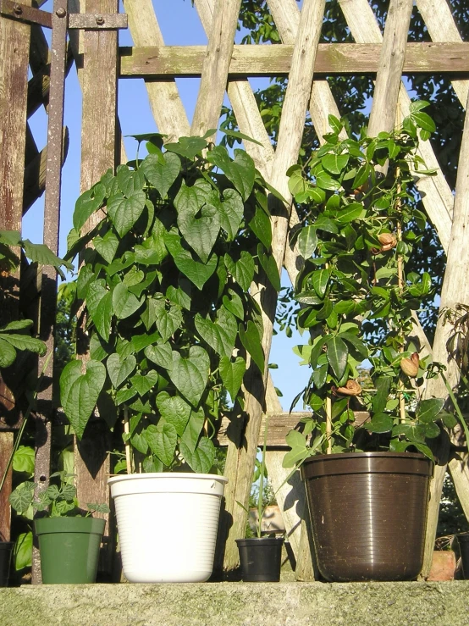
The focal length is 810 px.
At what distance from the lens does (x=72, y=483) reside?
2.85 meters

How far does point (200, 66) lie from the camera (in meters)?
3.15

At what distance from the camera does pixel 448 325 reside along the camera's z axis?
9.52 feet

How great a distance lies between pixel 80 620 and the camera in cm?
216

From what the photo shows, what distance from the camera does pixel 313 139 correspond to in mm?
4738

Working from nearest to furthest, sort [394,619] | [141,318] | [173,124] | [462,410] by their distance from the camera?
[394,619] → [141,318] → [173,124] → [462,410]

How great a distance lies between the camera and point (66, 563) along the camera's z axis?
2.40 metres

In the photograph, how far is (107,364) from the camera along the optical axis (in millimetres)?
2547

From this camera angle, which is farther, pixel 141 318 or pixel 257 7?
pixel 257 7

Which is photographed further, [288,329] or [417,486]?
[288,329]

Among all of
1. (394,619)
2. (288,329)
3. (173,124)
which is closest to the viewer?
(394,619)

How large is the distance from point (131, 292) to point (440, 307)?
1.14 metres

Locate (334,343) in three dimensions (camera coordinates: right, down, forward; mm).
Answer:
(325, 99, 2623)

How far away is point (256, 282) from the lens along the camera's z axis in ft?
9.75

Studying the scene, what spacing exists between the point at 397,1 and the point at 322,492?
1.94 meters

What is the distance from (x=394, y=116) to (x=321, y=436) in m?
1.27

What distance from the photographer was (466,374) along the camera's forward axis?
280cm

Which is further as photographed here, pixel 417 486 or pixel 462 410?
pixel 462 410

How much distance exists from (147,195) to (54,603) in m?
1.25

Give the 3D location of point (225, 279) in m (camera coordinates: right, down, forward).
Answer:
(-0.03, -0.11, 2.62)

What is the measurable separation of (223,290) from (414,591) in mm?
1108

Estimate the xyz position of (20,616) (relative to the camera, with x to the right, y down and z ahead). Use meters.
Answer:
(-0.57, 0.81, 2.16)

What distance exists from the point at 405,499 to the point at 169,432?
743mm
